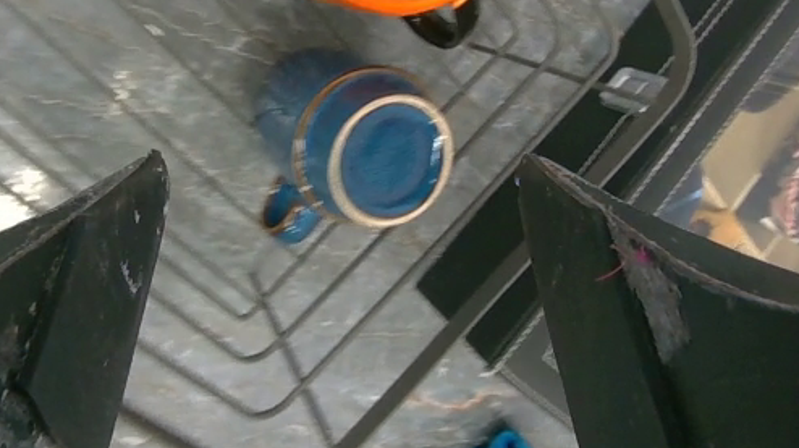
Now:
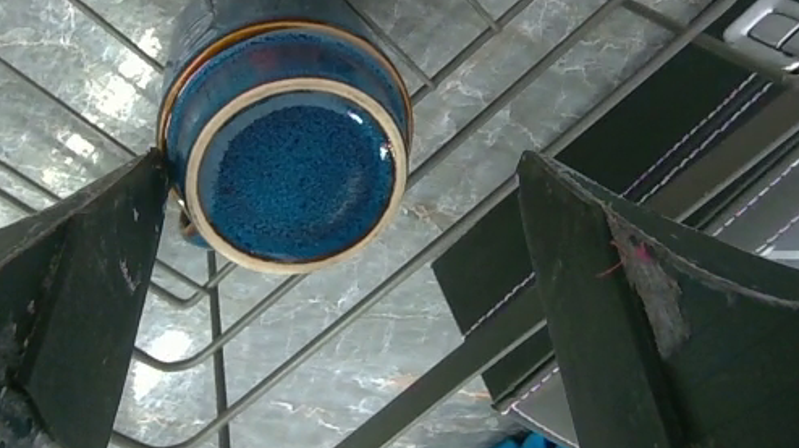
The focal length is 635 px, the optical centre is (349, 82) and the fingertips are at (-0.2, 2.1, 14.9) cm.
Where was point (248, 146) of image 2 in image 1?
[364, 139]
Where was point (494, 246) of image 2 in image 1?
[463, 260]
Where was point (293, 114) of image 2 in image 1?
[390, 118]
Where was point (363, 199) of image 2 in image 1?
[424, 175]
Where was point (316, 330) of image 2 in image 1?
[327, 350]
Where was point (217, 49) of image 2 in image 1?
[333, 86]
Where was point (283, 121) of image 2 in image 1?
[385, 122]
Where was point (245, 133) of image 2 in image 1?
[363, 131]
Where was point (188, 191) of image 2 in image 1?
[330, 171]
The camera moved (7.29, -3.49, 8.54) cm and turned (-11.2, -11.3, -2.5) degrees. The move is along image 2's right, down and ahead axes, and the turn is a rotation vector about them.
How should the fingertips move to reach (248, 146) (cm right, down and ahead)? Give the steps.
Match in image 1: (364, 139)
Lens distortion: small
With the camera's turn undone = (364, 139) rotated by (11.2, 11.3, 2.5) degrees = (492, 17)
Parallax in x = 492 - 248 = 244 px
Pixels from centre = 492 - 349 = 143 px
Depth = (focal length * move right - pixels from centre * move ahead) / parallax = (635 * 7.29 - 143 * 8.54) / 244 = (4629.15 - 1221.22) / 244 = 3407.93 / 244 = 14.0 cm
Right of the camera = (x - centre x) * depth / focal length = (248 - 349) * 14.0 / 635 = -2.2 cm
Down from the camera = (y - centre y) * depth / focal length = (146 - 82) * 14.0 / 635 = 1.4 cm
From the fingertips = (right, down, depth) - fingertips = (-2.2, 1.4, 14.0) - (-0.2, 2.1, 14.9) = (-2.0, -0.7, -0.9) cm
Between the fingers? maybe
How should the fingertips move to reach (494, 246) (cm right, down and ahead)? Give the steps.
Match in image 1: (463, 260)
Lens distortion: small
With the camera's turn undone = (463, 260) rotated by (11.2, 11.3, 2.5) degrees = (587, 145)
Parallax in y = 145 - 246 = -101 px
Pixels from centre = 145 - 82 = 63 px
Depth = (focal length * move down - pixels from centre * move ahead) / parallax = (635 * (-3.49) - 63 * 8.54) / (-101) = (-2216.15 - 538.02) / (-101) = -2754.17 / (-101) = 27.3 cm
Right of the camera = (x - centre x) * depth / focal length = (494 - 349) * 27.3 / 635 = 6.2 cm
Down from the camera = (y - centre y) * depth / focal length = (246 - 82) * 27.3 / 635 = 7.1 cm
From the fingertips = (right, down, depth) - fingertips = (6.2, 7.1, 27.3) - (-0.2, 2.1, 14.9) = (6.4, 5.0, 12.4) cm
Between the fingers? no
